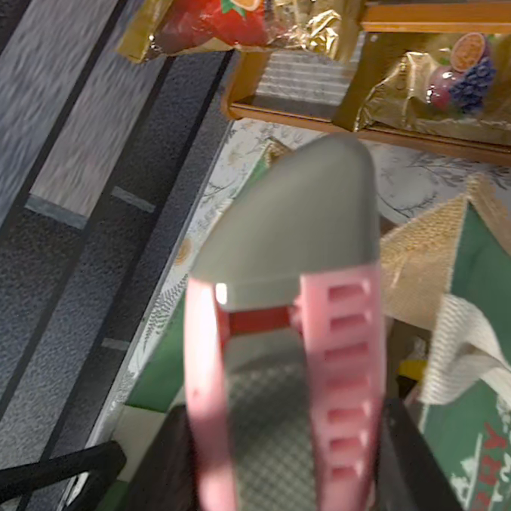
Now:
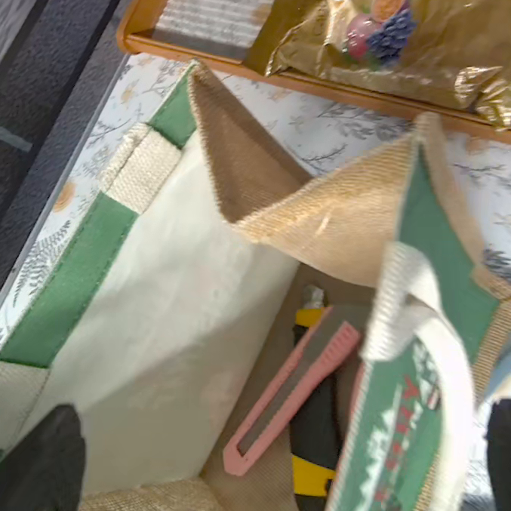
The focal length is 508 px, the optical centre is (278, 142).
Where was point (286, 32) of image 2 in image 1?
[370, 90]
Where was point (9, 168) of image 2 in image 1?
[137, 228]
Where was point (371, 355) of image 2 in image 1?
[427, 400]
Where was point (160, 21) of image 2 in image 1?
[259, 87]
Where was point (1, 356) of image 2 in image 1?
[130, 401]
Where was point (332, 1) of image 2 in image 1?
[412, 56]
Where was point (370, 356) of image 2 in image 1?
[426, 400]
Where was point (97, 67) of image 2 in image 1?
[207, 133]
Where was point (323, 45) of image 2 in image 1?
[407, 99]
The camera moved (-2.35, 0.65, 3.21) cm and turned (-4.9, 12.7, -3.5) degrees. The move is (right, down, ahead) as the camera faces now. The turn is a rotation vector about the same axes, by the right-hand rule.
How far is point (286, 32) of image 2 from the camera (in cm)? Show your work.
In image 1: (370, 90)
Lens distortion: small, but non-square pixels can throw off triangulation
Depth ≈ 48.3 cm
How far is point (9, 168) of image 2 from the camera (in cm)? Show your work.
In image 1: (137, 228)
Lens distortion: small, but non-square pixels can throw off triangulation
Depth ≈ 59.0 cm
